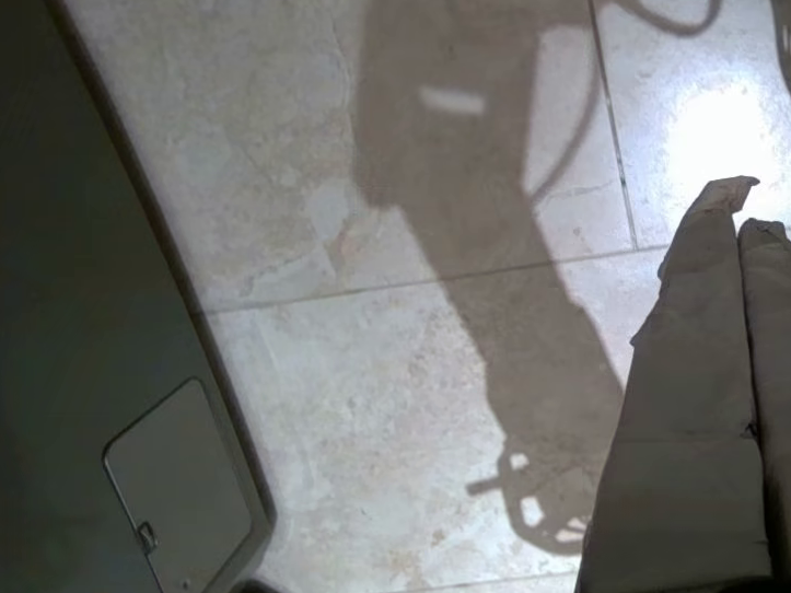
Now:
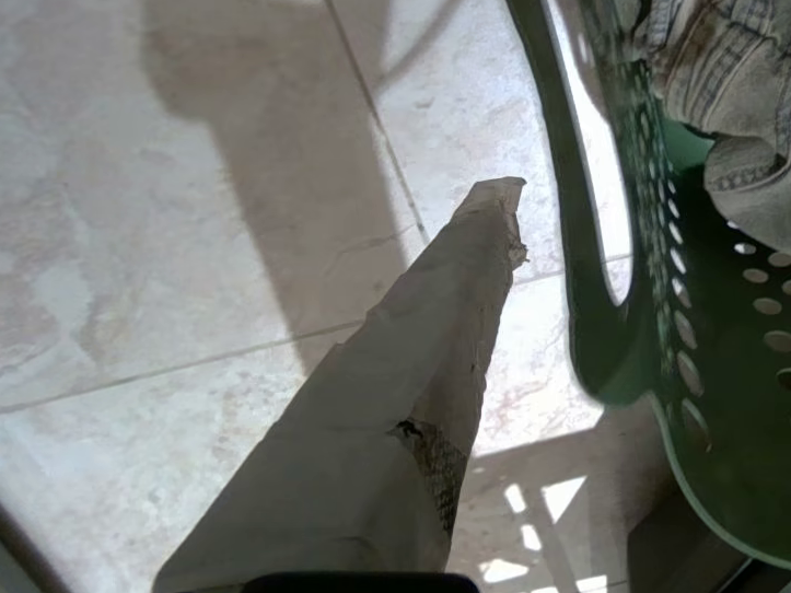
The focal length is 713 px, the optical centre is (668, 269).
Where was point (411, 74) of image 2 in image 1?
[641, 47]
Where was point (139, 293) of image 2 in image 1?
[384, 214]
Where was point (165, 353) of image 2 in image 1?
[392, 271]
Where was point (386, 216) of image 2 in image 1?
[595, 168]
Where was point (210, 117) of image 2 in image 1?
[474, 69]
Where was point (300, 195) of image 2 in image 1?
[531, 143]
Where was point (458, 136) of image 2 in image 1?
[672, 105]
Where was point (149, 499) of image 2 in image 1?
[347, 404]
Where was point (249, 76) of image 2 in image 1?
[512, 38]
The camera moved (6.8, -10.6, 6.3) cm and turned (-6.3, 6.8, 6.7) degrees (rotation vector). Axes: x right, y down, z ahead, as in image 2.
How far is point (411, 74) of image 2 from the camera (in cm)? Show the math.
Same point in image 1: (641, 47)
Lens distortion: small
Corrected for the turn = (641, 47) rotated by (6.3, -6.8, -6.7) degrees = (521, -36)
Shift in x = 521 - 411 = 110 px
Pixels from centre = 521 - 668 = -147 px
Depth = (focal length * move right - pixels from centre * move ahead) / shift = (713 * 6.8 - (-147) * 6.3) / 110 = (4848.4 - (-926.1)) / 110 = 5774.5 / 110 = 52.5 cm
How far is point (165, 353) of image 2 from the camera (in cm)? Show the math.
Same point in image 1: (392, 271)
Lens distortion: small
Corrected for the turn = (392, 271) rotated by (6.3, -6.8, -6.7) degrees = (286, 230)
Shift in y = 230 - 353 = -123 px
Pixels from centre = 230 - 269 = -39 px
Depth = (focal length * move down - pixels from centre * move ahead) / shift = (713 * (-10.6) - (-39) * 6.3) / (-123) = (-7557.8 - (-245.7)) / (-123) = -7312.1 / (-123) = 59.4 cm
